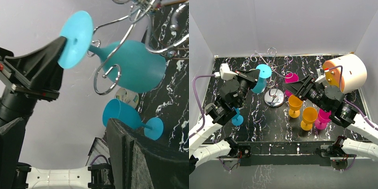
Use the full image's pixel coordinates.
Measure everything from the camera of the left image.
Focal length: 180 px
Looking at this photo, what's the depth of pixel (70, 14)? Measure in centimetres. 71.8
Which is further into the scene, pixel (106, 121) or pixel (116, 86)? pixel (116, 86)
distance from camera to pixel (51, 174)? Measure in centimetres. 50.6
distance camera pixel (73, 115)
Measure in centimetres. 78.9
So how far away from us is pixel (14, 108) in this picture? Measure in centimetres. 26.8
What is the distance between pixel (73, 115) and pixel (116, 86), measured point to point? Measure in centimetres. 23.5
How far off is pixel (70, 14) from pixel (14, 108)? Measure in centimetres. 56.1
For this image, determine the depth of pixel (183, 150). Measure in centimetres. 47.0
